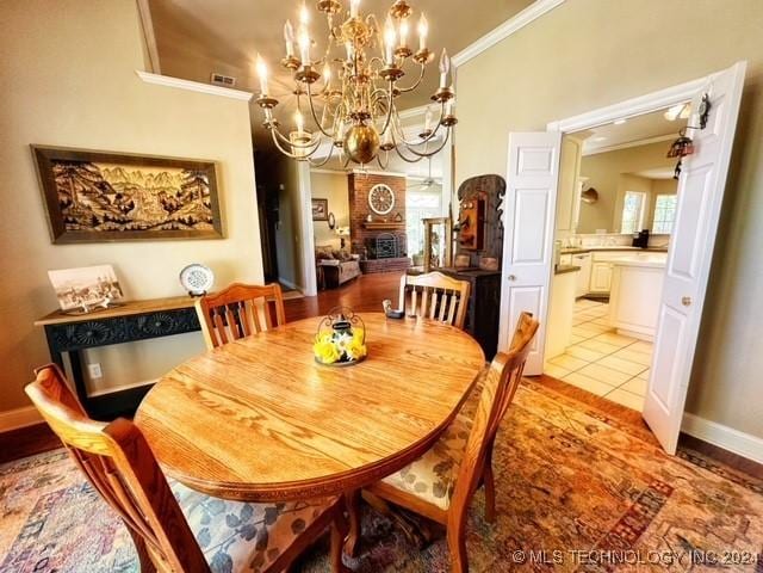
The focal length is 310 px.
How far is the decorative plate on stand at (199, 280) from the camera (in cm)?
251.0
